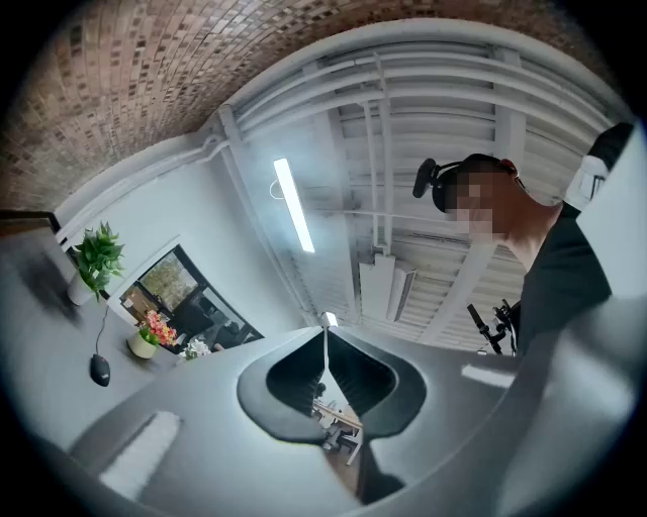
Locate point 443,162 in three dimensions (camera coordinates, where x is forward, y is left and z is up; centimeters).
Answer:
(114.4, -117.2, 93.0)

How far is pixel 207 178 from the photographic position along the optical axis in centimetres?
186.1

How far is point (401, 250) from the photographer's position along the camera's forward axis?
2029mm

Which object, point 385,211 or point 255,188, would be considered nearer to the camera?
point 385,211

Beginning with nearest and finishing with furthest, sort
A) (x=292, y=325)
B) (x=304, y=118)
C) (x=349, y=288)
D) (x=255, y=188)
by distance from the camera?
(x=304, y=118) < (x=255, y=188) < (x=349, y=288) < (x=292, y=325)

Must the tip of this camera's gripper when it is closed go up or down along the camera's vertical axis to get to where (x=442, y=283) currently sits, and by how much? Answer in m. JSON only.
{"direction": "down", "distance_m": 0.369}

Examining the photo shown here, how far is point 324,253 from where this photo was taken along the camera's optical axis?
2827 millimetres

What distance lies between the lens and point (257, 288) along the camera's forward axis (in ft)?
10.574

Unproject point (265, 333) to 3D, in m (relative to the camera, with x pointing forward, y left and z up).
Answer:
(3.650, 1.571, -2.075)

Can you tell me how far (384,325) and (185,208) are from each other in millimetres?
4590

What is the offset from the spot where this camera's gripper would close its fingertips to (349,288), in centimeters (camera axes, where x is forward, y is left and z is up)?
(258.7, -43.6, -53.5)

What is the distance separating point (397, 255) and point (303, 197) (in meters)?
1.657

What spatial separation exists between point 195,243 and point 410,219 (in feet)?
10.053

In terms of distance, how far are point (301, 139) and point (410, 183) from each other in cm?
142.2

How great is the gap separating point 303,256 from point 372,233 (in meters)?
1.597

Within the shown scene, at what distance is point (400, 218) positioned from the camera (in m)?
1.760

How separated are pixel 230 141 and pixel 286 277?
2.492 metres

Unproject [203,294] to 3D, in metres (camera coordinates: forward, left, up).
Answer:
(2.281, 2.166, -0.695)

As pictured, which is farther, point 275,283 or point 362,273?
point 275,283

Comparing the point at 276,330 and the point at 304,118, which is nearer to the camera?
the point at 304,118

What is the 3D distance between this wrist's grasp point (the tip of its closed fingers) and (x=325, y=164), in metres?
1.716

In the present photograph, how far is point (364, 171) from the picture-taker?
5.263ft

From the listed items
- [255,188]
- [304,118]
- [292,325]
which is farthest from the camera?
[292,325]

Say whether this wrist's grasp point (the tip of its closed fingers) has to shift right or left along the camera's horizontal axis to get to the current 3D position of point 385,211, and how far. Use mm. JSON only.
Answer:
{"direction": "right", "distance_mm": 631}

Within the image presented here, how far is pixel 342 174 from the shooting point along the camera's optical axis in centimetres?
157.0

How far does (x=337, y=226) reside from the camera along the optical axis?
1.953 meters

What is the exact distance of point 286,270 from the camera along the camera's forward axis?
3.047 metres
